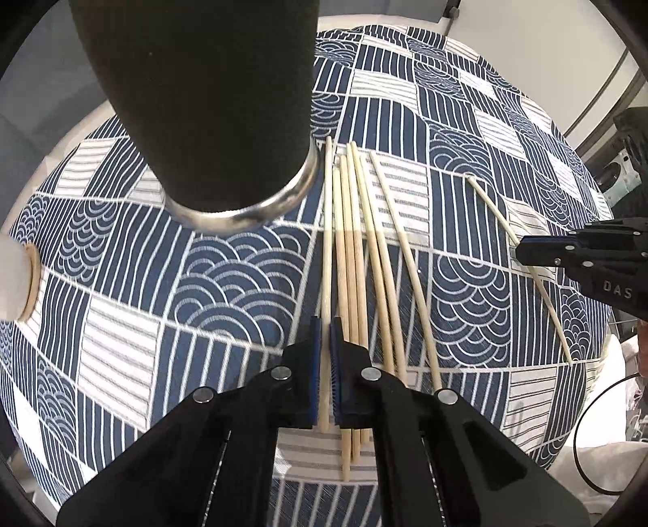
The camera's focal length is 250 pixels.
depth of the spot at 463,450 1.7 inches
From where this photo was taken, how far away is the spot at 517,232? 6.5 inches
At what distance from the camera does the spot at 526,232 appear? 6.6 inches
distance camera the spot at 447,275 5.8 inches
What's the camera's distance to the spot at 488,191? 6.9 inches
